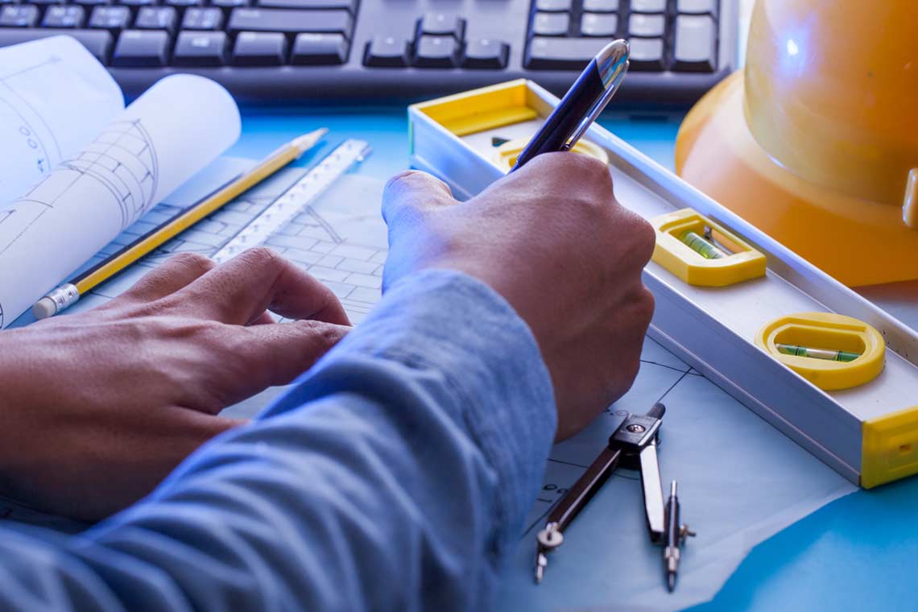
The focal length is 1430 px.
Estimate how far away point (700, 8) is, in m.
0.81
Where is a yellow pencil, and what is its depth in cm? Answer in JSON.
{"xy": [172, 227], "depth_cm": 69.0}
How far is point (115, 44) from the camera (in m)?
0.82
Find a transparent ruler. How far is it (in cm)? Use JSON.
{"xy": [295, 199], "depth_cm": 72.3}
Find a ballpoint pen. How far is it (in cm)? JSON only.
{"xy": [580, 103], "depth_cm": 55.8}
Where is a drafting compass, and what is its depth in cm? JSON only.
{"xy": [629, 457], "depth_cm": 53.4}
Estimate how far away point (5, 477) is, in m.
0.49
